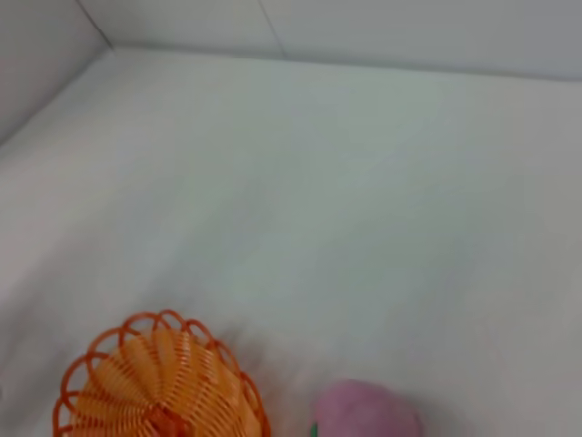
(1) Would you say point (20, 154) lies more than 1.9 m from where the camera is? Write 1 for yes and 0 for no.
Solution: 0
(2) Can you estimate how far point (238, 195) is from point (82, 21), in metres? Roughly is fine.
Solution: 0.57
(3) From the camera's point of view, which is nearer: point (500, 419) or point (80, 15)?
Solution: point (500, 419)
(4) Could you check which is nearer to the camera, point (30, 243) or point (333, 294)?
Solution: point (333, 294)
(5) Given point (238, 195) and point (82, 21), return the one closer to the camera.
Solution: point (238, 195)
